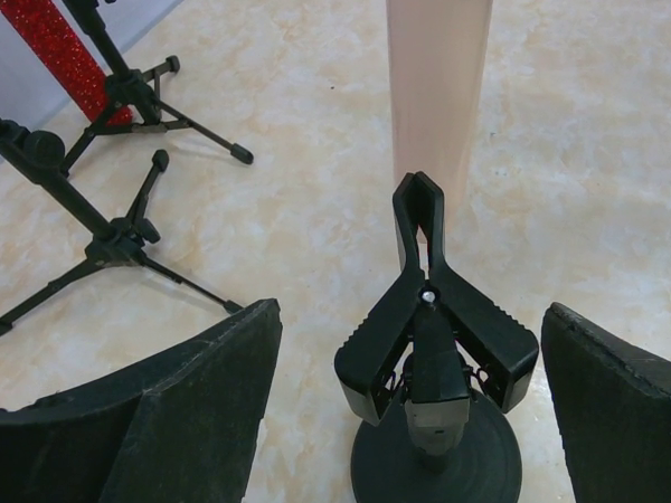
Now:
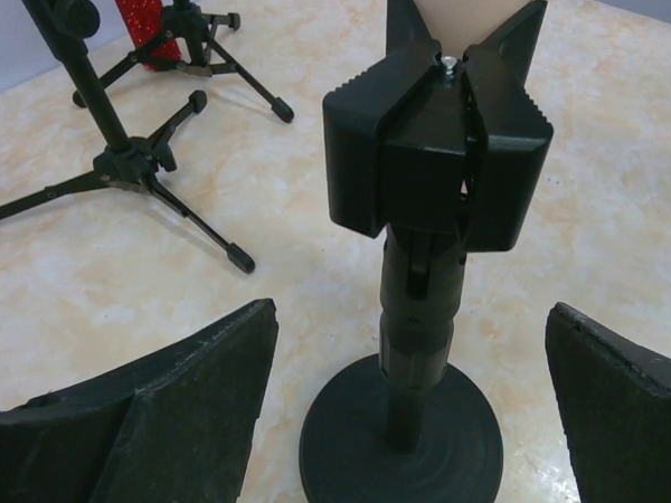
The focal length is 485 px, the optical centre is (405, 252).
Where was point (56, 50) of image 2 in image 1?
[32, 178]
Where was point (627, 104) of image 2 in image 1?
[560, 77]
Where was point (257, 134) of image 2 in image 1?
[224, 182]
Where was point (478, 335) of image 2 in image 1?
hidden
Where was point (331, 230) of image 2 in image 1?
[311, 266]
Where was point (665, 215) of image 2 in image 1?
[605, 186]
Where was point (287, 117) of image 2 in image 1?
[248, 160]
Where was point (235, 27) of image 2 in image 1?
[175, 69]
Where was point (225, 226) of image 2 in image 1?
[216, 281]
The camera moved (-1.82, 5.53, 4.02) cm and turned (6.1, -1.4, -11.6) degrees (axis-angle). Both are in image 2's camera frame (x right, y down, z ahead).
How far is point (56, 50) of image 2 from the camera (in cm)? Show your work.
Match in image 1: (32, 178)
Lens distortion: small
Corrected for the turn = (32, 178) rotated by (-6.1, 1.4, 11.6) degrees = (73, 161)
Parallax in y = 161 − 50 = 111 px
Pixels from centre = 161 − 252 = -91 px
Depth = (focal length × move down − pixels from centre × move ahead) ÷ parallax = (485 × 5.53 − (-91) × 4.02) ÷ 111 = (2682.05 − (-365.82)) ÷ 111 = 3047.87 ÷ 111 = 27.5 cm
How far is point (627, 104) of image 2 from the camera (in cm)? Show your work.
Match in image 1: (560, 77)
Lens distortion: small
Corrected for the turn = (560, 77) rotated by (-6.1, 1.4, 11.6) degrees = (595, 167)
Parallax in y = 167 − 104 = 63 px
Pixels from centre = 167 − 252 = -85 px
Depth = (focal length × move down − pixels from centre × move ahead) ÷ parallax = (485 × 5.53 − (-85) × 4.02) ÷ 63 = (2682.05 − (-341.7)) ÷ 63 = 3023.75 ÷ 63 = 48.0 cm
